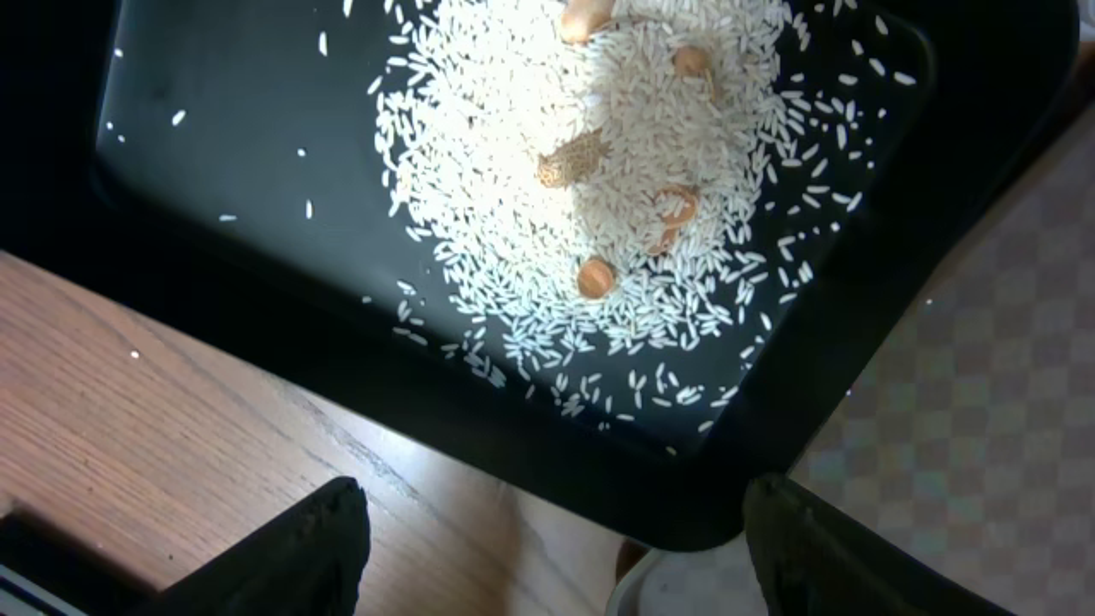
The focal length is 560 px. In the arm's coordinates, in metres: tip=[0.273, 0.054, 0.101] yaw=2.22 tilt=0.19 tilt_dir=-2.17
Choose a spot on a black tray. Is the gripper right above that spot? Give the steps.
Black tray: at (271, 308)
Where the gripper would land: (568, 322)
Gap right in the picture ≈ -0.106 m
Gap up in the picture ≈ 0.005 m
Picture right, in the arm's axes = (cos(yaw), sin(yaw)) = (cos(2.22), sin(2.22)) = (-0.605, 0.797)
Picture up, in the arm's axes = (-sin(yaw), cos(yaw)) = (-0.797, -0.605)
Move = gap right × picture right + gap up × picture up = -0.106 × (-0.605, 0.797) + 0.005 × (-0.797, -0.605) = (0.060, -0.088) m
Goal = tip + move = (0.273, 0.054) + (0.060, -0.088) = (0.333, -0.034) m
Distance to move = √(0.060² + (-0.088)²) = 0.107 m
Lined up (within 0.02 m)? 0.107 ≥ 0.02, so no
